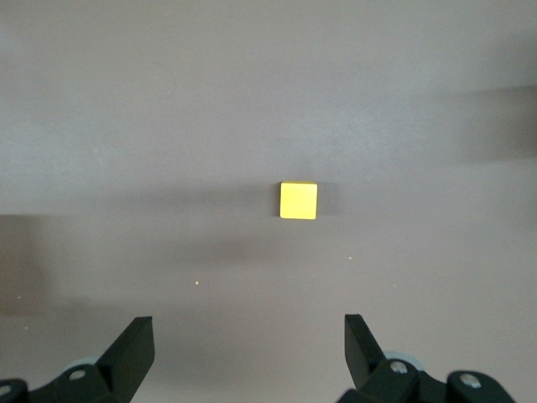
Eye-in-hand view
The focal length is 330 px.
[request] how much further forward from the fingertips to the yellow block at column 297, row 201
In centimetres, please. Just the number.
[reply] 29.4
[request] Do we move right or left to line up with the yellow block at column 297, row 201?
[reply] right
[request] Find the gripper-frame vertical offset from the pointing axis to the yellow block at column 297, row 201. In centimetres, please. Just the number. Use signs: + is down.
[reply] -2.8
